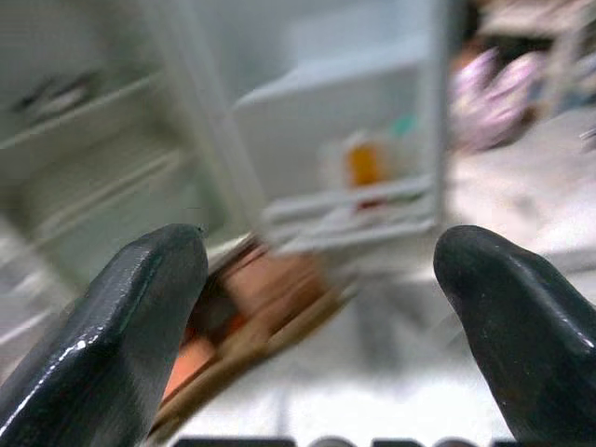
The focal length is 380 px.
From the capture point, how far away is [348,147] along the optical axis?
2.374ft

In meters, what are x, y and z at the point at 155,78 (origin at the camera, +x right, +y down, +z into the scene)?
(-0.293, -0.290, 0.767)

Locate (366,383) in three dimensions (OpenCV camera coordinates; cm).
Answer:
(14.3, 35.1, 82.9)

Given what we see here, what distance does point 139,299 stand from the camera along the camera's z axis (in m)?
0.065

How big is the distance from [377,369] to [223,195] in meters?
0.529

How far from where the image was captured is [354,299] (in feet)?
3.251

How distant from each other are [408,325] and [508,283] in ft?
2.909

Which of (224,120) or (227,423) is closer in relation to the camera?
(224,120)

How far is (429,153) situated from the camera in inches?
26.80

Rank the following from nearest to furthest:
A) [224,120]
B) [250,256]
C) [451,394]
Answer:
[224,120] → [451,394] → [250,256]

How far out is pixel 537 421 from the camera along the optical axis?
0.222 ft

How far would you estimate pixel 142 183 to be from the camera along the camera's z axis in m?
0.810

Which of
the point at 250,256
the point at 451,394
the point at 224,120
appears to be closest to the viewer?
the point at 224,120

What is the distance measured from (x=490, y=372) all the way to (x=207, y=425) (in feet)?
2.939

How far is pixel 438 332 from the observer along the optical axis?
875mm

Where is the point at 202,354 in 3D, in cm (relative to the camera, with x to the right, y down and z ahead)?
(-23.3, 31.2, 89.9)

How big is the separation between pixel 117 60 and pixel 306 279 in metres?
0.669

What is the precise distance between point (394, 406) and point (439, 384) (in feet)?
0.349

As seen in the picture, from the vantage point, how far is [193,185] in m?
0.881

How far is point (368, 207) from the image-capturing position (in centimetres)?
75.6

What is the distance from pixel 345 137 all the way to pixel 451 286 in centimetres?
64.7

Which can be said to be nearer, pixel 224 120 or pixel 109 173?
pixel 224 120

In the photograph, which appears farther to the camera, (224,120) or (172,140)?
(172,140)
